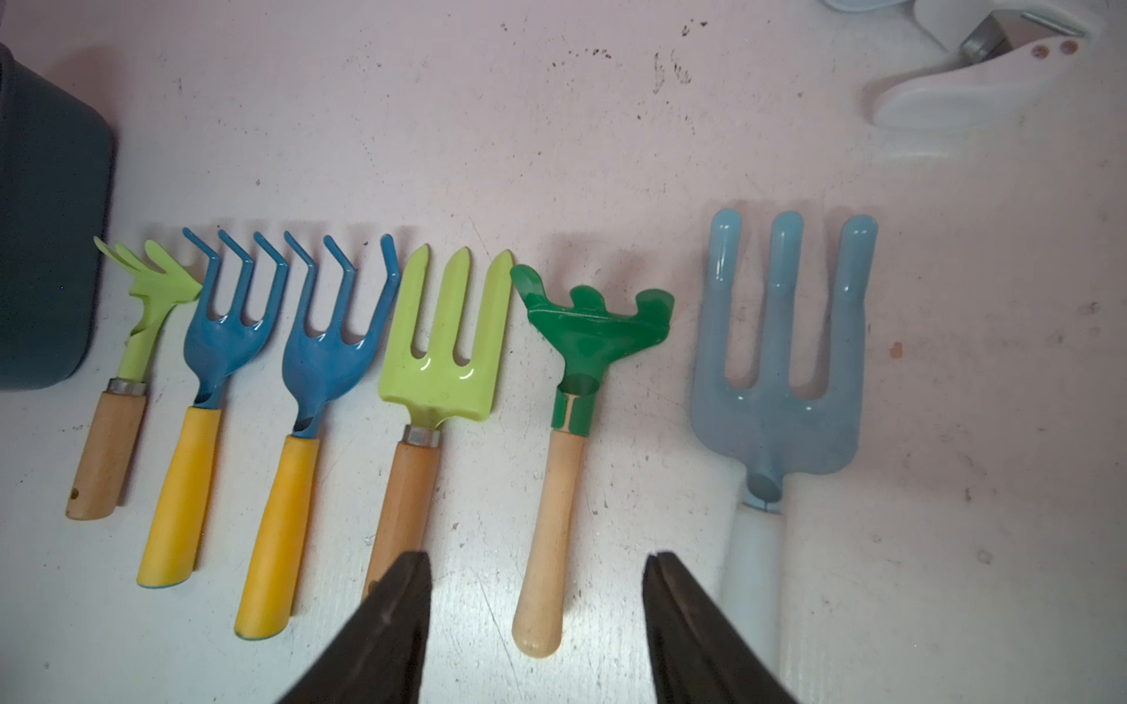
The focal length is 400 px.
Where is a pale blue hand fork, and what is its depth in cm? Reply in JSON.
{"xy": [784, 433], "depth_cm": 16.6}
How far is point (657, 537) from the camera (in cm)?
18.3
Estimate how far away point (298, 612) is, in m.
0.229
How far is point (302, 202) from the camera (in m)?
0.270
